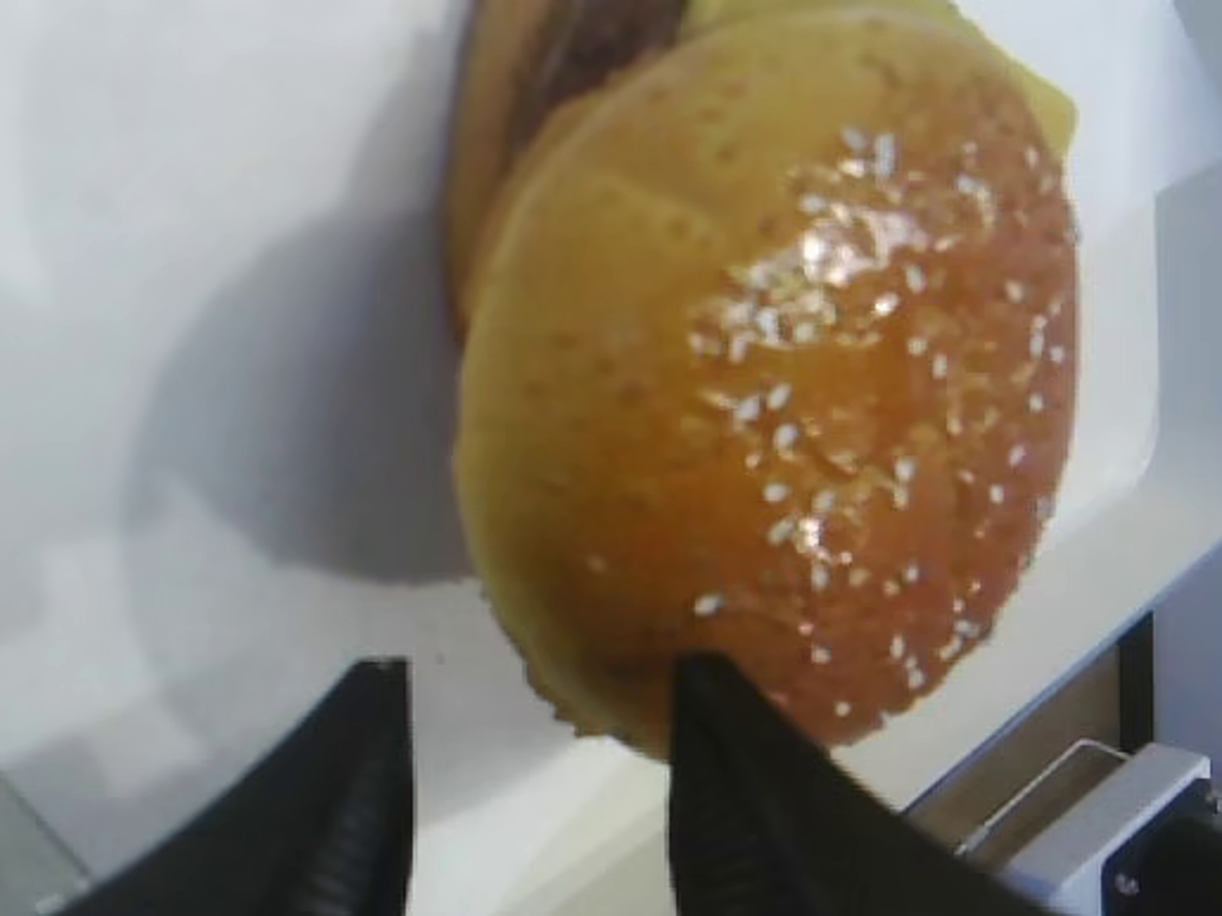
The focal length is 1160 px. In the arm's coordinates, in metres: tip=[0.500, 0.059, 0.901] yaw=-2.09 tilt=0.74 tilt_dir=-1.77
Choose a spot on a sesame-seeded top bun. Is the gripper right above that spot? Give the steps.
Sesame-seeded top bun: pixel (793, 359)
Going straight down, the gripper lands at: (298, 680)
Gap right in the image ≈ 0.017 m
Gap up in the image ≈ 0.043 m
Image right, in the arm's axes = (cos(yaw), sin(yaw)) = (cos(-2.09), sin(-2.09)) = (-0.496, -0.868)
Image up, in the arm's axes = (-sin(yaw), cos(yaw)) = (0.868, -0.496)
Move = gap right × image right + gap up × image up = 0.017 × (-0.496, -0.868) + 0.043 × (0.868, -0.496) = (0.029, -0.036) m
Target = tip + move = (0.500, 0.059) + (0.029, -0.036) = (0.529, 0.023) m
Distance to move = √(0.029² + (-0.036)²) = 0.046 m
Lined up (within 0.02 m)? 0.046 ≥ 0.02, so no
